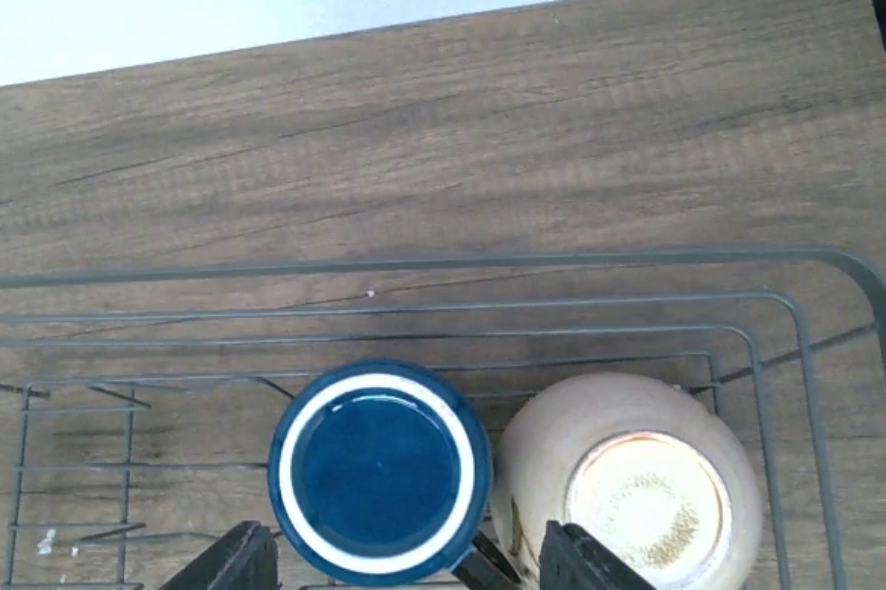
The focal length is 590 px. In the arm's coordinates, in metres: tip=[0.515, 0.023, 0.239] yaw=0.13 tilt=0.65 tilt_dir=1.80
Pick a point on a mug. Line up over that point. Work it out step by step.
Mug: pixel (380, 462)
Spot straight below the gripper: (432, 512)
Gap right in the picture ≈ -0.019 m
Gap up in the picture ≈ 0.018 m
Picture right, in the arm's axes = (cos(yaw), sin(yaw)) = (cos(0.13), sin(0.13)) = (0.992, 0.130)
Picture up, in the arm's axes = (-sin(yaw), cos(yaw)) = (-0.130, 0.992)
Move = gap right × picture right + gap up × picture up = -0.019 × (0.992, 0.130) + 0.018 × (-0.130, 0.992) = (-0.021, 0.015) m
Target = tip + move = (0.515, 0.023) + (-0.021, 0.015) = (0.494, 0.038) m
Length of the move = √((-0.021)² + 0.015²) = 0.026 m
Already lined up (within 0.02 m)? 0.026 ≥ 0.02, so no
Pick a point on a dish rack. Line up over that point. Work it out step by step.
Dish rack: pixel (111, 421)
Spot straight below the gripper: (432, 512)
Gap right in the picture ≈ -0.185 m
Gap up in the picture ≈ 0.040 m
Picture right, in the arm's axes = (cos(yaw), sin(yaw)) = (cos(0.13), sin(0.13)) = (0.992, 0.130)
Picture up, in the arm's axes = (-sin(yaw), cos(yaw)) = (-0.130, 0.992)
Move = gap right × picture right + gap up × picture up = -0.185 × (0.992, 0.130) + 0.040 × (-0.130, 0.992) = (-0.189, 0.016) m
Target = tip + move = (0.515, 0.023) + (-0.189, 0.016) = (0.326, 0.039) m
Length of the move = √((-0.189)² + 0.016²) = 0.190 m
Already lined up (within 0.02 m)? 0.190 ≥ 0.02, so no
